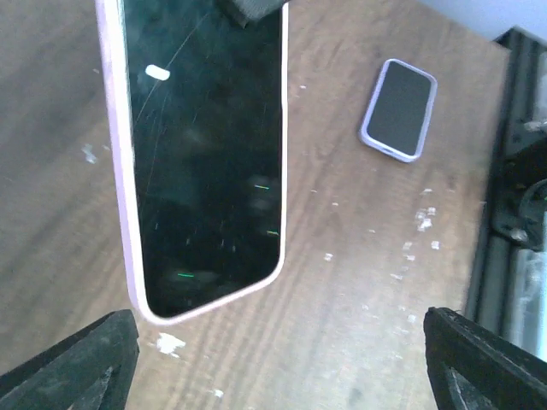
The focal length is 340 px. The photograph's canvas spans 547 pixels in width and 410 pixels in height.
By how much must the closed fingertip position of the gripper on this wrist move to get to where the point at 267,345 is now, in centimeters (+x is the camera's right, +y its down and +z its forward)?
(-0.9, 8.9, 20.4)

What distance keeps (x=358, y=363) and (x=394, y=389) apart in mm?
41

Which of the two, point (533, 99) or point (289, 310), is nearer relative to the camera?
point (289, 310)

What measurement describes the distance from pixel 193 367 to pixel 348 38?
0.455 m

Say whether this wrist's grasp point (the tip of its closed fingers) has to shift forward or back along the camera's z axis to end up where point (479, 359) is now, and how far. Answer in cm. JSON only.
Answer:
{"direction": "back", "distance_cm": 2.7}

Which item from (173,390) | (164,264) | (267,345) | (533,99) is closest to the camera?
(164,264)

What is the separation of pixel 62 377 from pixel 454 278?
386 millimetres

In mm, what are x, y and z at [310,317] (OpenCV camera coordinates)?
(32, 104, 317)

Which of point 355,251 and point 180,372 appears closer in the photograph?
point 180,372

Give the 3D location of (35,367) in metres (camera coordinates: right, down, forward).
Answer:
(-0.045, 0.030, 0.062)

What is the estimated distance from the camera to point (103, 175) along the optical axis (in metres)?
0.326

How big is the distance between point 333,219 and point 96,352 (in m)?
0.304

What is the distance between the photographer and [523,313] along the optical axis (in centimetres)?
36.2

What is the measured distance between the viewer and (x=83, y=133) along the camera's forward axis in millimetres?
337

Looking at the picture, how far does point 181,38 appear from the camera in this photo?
0.364 feet

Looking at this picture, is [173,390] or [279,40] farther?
[173,390]

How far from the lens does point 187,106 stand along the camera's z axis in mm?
117

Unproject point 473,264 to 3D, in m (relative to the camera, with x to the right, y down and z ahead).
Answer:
(0.224, 0.064, 0.377)

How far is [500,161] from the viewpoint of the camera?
1.446 ft

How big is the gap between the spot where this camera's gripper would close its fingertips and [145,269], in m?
0.055

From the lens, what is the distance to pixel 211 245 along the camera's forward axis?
136mm

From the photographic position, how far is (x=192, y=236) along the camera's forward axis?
0.425 feet

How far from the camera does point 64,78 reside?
0.357 metres

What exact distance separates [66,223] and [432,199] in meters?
0.390

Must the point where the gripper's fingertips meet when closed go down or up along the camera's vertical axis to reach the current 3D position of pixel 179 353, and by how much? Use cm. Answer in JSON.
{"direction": "down", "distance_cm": 8.9}

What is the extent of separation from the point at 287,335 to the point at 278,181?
0.202m

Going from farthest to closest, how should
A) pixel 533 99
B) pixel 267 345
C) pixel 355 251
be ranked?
pixel 533 99 > pixel 355 251 > pixel 267 345
